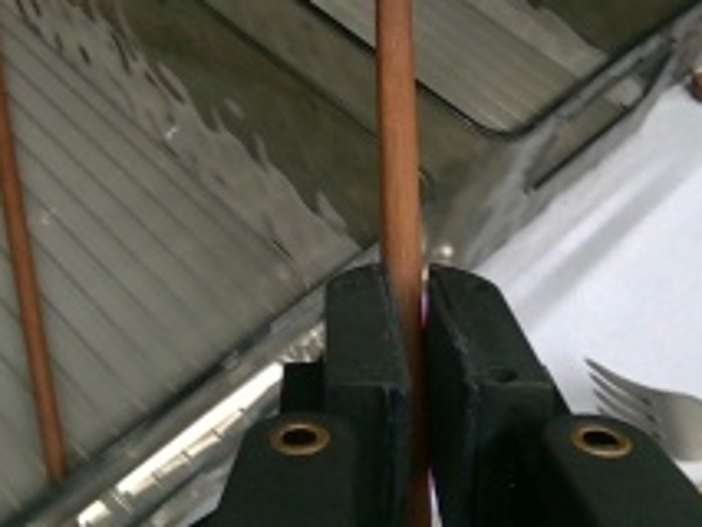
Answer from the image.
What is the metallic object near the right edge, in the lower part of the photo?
It is a fork, of which only part is visible.

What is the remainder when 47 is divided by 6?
The remainder when 47 is divided by 6 is 5.

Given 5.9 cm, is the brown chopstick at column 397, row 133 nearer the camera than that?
No

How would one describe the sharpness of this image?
The image is somewhat soft and lacks fine detail.

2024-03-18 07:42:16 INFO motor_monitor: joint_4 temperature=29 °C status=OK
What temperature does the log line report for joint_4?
The log line reports a temperature of 29 °C for joint_4.

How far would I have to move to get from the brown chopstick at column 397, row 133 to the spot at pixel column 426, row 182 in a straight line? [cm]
9.8 cm

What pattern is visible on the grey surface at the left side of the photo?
Parallel diagonal lines

